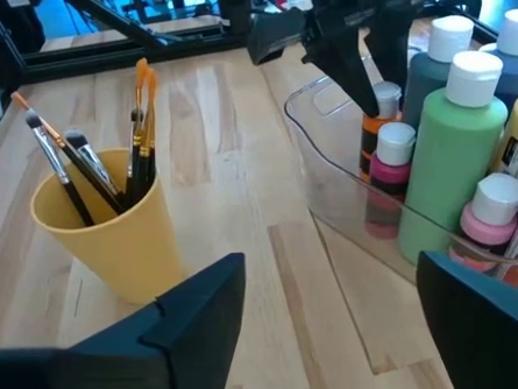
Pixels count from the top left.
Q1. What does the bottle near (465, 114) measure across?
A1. 4.5 cm

